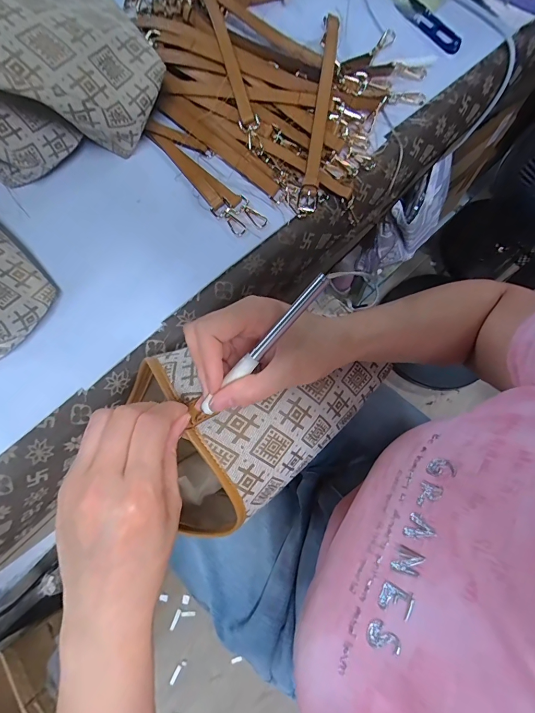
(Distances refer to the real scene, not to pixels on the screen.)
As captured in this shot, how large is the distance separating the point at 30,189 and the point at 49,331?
18.4 centimetres

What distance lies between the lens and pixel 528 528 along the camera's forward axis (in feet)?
0.613

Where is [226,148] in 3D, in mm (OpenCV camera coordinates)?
(-47, -239, 426)

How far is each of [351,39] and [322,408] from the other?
49.6 cm

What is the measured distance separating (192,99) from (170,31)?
98mm

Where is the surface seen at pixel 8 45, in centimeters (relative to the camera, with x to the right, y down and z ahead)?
(-21.1, -25.4, 30.7)

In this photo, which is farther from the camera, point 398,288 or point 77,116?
point 398,288

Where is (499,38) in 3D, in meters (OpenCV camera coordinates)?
(0.292, -0.398, 0.455)

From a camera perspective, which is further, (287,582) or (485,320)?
(287,582)

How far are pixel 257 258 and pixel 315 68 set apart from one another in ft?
0.798

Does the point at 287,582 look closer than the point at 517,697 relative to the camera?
No

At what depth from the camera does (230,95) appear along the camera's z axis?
429 millimetres

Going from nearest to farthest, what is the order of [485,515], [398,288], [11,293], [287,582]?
[485,515] → [11,293] → [287,582] → [398,288]

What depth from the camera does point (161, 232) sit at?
41.9 centimetres

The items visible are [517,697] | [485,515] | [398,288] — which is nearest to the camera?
[517,697]

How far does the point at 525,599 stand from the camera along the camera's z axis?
0.165m

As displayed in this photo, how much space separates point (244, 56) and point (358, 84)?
14.1cm

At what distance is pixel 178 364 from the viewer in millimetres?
307

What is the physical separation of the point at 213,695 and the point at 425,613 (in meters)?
1.011

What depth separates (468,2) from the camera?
48.4cm

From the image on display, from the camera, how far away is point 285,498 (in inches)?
18.18

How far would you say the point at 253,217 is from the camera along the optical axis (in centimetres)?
41.1

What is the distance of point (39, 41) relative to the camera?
32.0cm
